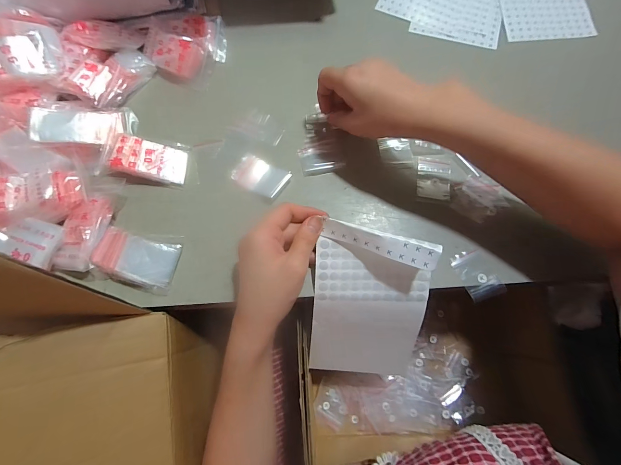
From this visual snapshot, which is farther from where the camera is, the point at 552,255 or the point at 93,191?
the point at 552,255

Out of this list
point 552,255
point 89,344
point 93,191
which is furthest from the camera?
point 552,255

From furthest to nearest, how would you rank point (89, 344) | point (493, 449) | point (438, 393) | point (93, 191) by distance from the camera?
point (438, 393), point (93, 191), point (89, 344), point (493, 449)

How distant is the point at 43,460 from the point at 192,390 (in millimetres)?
136

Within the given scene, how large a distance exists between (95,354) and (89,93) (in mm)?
313

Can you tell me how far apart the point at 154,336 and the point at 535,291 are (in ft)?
1.475

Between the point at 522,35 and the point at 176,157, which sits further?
the point at 522,35

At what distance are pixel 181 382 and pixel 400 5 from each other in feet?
1.934

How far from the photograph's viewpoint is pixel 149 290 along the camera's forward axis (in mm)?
310

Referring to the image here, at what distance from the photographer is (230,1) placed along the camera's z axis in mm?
453

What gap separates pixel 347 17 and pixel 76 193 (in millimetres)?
434

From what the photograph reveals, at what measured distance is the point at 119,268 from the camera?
30.3 cm

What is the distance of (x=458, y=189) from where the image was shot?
1.170ft

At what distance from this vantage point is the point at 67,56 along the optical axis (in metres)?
0.365

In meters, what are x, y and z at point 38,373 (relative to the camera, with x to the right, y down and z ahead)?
(-0.253, 0.131, 0.256)

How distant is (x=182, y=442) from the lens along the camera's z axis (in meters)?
0.302

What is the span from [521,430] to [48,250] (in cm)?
49.1

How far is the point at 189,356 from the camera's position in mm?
351

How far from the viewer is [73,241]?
0.306 meters

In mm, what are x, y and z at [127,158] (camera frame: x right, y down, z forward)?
(-216, -87, 337)

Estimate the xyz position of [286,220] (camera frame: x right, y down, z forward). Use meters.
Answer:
(-0.025, -0.011, 0.287)

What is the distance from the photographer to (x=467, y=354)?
43.4 cm

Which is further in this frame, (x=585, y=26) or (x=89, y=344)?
(x=585, y=26)
